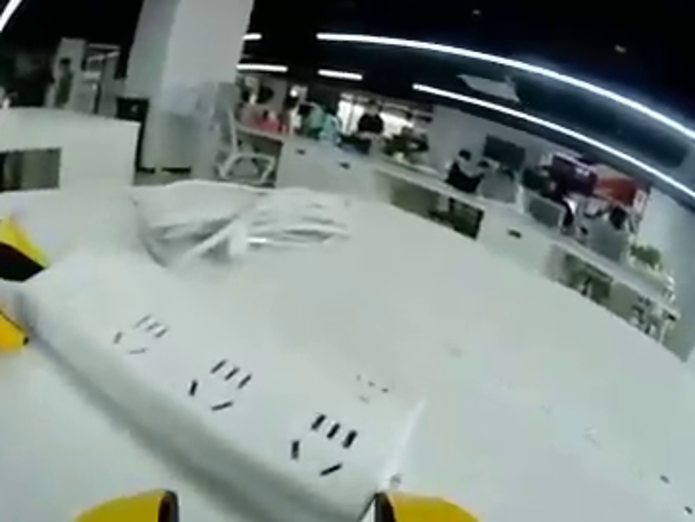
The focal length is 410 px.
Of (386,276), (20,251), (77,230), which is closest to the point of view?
(20,251)

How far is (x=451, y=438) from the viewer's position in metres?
0.203

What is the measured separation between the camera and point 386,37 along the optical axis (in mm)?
4502

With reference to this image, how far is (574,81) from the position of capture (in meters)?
3.611

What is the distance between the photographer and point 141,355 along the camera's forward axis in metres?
0.155

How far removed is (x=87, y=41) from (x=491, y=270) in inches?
215.45

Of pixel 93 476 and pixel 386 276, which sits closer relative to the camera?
pixel 93 476

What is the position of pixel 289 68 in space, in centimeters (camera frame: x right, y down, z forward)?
(-69.7, -272.4, 524.3)

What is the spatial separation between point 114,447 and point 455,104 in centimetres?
542.7

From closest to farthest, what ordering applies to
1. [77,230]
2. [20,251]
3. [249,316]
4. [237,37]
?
1. [20,251]
2. [249,316]
3. [77,230]
4. [237,37]

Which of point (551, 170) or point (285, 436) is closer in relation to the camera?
point (285, 436)

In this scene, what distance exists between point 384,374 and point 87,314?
174mm

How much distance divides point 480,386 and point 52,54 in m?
5.661

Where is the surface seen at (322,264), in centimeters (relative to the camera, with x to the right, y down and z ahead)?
(-2.5, 0.4, 40.9)

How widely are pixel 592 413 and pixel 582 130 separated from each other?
16.529 feet

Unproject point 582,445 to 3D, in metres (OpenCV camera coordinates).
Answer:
(0.175, 0.121, 0.236)

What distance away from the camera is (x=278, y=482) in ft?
0.402

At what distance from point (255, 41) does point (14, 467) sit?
593.9 cm

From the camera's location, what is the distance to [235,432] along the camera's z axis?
0.437ft

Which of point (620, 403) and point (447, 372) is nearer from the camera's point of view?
point (447, 372)

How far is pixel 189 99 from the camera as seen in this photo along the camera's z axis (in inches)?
153.22

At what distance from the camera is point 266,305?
288 mm

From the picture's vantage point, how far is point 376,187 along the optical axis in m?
2.630
